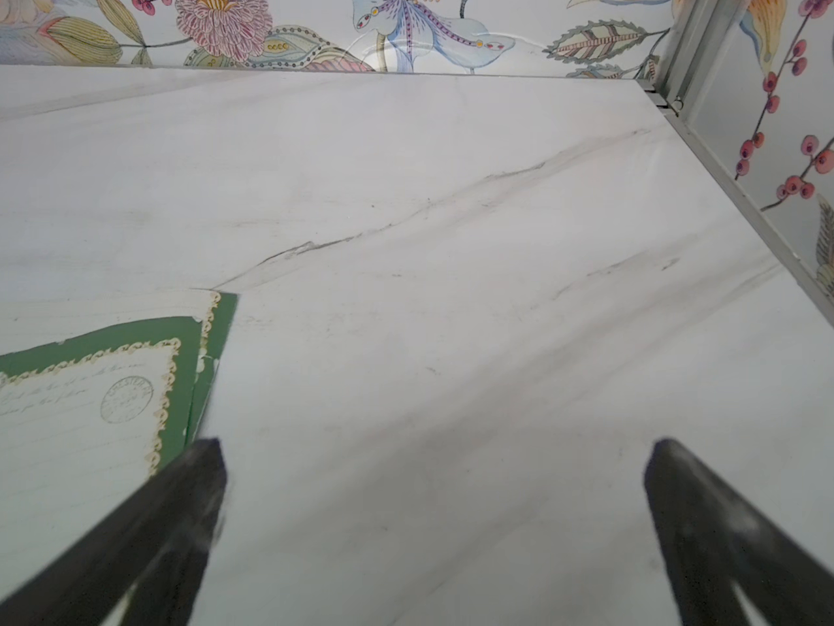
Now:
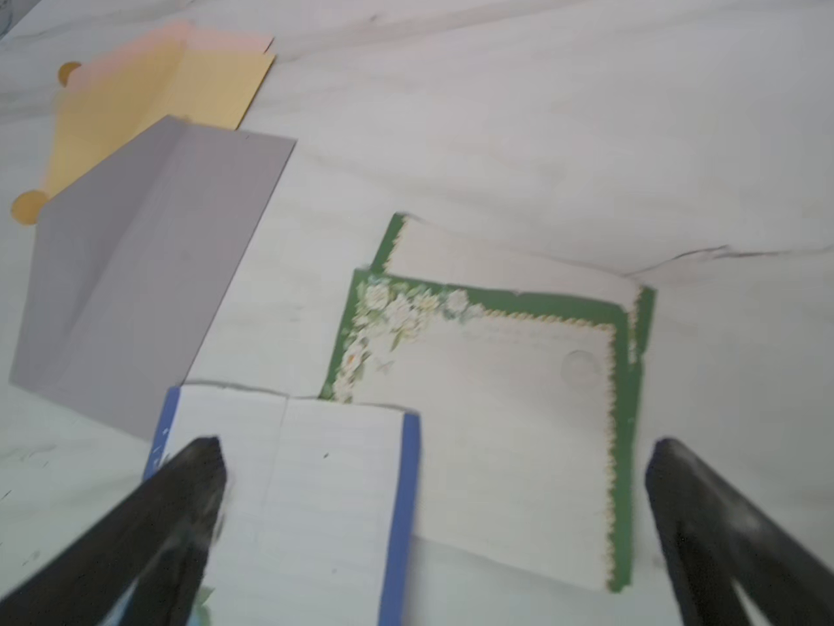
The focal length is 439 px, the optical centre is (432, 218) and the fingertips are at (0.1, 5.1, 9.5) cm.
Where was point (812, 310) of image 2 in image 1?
[378, 273]
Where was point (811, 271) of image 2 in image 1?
[378, 245]
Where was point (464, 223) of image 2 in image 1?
[5, 287]
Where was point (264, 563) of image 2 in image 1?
out of view
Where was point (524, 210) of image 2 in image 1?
[95, 258]
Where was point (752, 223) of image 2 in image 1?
[333, 221]
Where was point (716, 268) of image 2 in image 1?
[299, 261]
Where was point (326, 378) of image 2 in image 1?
out of view
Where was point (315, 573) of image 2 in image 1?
out of view
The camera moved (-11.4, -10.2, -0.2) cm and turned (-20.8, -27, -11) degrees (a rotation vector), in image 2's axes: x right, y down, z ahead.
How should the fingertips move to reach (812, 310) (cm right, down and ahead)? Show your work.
Same point in image 1: (378, 273)
Lens distortion: small
Without the rotation = (378, 273) rotated by (20.8, 27, 11) degrees = (600, 117)
Shift in x = 600 − 812 = -212 px
Pixels from centre = 600 − 432 = 168 px
Depth = (focal length × move right − pixels from centre × move ahead) ÷ shift = (439 × (-11.4) − 168 × (-0.2)) ÷ (-212) = (-5004.6 − (-33.6)) ÷ (-212) = -4971 ÷ (-212) = 23.4 cm
Right of the camera ≈ 20.3 cm
Down from the camera ≈ 4.6 cm
From the fingertips = (right, down, depth) − fingertips = (20.3, 4.6, 23.4) − (0.1, 5.1, 9.5) = (20.2, -0.5, 13.9) cm
Between the fingers? no
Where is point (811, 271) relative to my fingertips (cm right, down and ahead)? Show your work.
Same point in image 1: (378, 245)
Lens distortion: small
Without the rotation = (378, 245) rotated by (20.8, 27, 11) degrees = (608, 86)
Shift in x = 608 − 811 = -203 px
Pixels from centre = 608 − 432 = 176 px
Depth = (focal length × move right − pixels from centre × move ahead) ÷ shift = (439 × (-11.4) − 176 × (-0.2)) ÷ (-203) = (-5004.6 − (-35.2)) ÷ (-203) = -4969.4 ÷ (-203) = 24.5 cm
Right of the camera ≈ 21.3 cm
Down from the camera ≈ 2.8 cm
From the fingertips = (right, down, depth) − fingertips = (21.3, 2.8, 24.5) − (0.1, 5.1, 9.5) = (21.2, -2.3, 15.0) cm
Between the fingers? no
